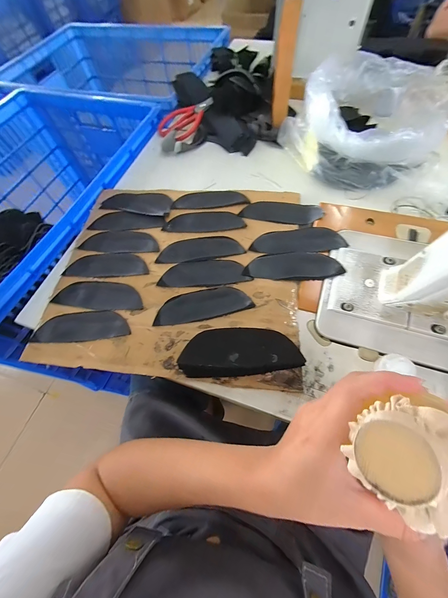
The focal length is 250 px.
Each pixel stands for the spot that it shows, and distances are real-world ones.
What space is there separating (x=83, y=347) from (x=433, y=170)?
0.648 meters

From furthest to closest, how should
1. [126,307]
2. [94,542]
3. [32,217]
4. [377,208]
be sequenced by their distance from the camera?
1. [32,217]
2. [377,208]
3. [126,307]
4. [94,542]

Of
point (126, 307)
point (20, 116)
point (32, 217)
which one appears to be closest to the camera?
point (126, 307)

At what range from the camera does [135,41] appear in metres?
1.072

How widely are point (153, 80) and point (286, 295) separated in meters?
1.181

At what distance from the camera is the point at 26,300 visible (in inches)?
16.08

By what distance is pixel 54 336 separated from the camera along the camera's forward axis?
0.367 metres

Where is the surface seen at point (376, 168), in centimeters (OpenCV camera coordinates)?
(27.1, -23.2, 43.5)

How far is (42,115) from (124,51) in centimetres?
61.4

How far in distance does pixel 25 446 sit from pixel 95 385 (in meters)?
0.737

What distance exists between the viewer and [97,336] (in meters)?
0.361

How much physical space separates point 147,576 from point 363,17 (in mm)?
979

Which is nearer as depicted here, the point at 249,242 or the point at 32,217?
the point at 249,242

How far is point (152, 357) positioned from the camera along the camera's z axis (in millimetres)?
342

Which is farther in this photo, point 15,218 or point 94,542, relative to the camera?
point 15,218

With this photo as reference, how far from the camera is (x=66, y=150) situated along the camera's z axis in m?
0.870

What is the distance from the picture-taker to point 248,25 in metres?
1.659

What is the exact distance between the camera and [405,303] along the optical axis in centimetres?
31.0

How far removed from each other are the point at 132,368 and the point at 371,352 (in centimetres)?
32.5

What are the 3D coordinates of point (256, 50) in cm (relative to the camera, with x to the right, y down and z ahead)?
(9.7, -73.0, 72.2)

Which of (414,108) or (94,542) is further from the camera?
(414,108)

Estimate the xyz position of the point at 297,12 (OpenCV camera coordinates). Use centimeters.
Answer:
(12.1, -46.9, 40.2)

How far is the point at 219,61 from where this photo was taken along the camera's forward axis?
0.711 m
